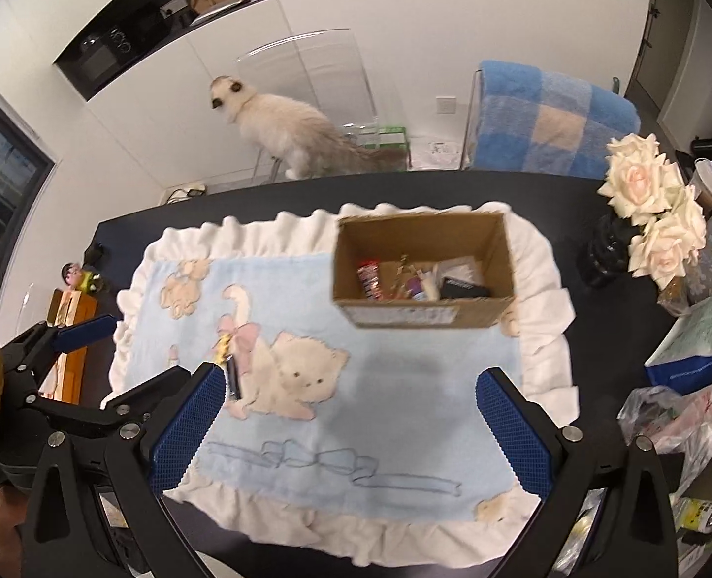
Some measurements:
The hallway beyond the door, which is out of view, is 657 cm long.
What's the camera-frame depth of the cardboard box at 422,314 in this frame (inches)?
12.3

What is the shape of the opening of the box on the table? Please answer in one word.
Rectangular

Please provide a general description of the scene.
A dark table is partly covered by a light blue, frilled cloth, on which there are an open box of small items and a few loose objects. A pale cat with darker ears is behind the table near a transparent chair, and pale roses stand at the right. Two dark gripper fingers with blue pads extend into the foreground.

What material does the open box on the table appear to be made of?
Brown cardboard

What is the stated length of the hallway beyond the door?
657 cm

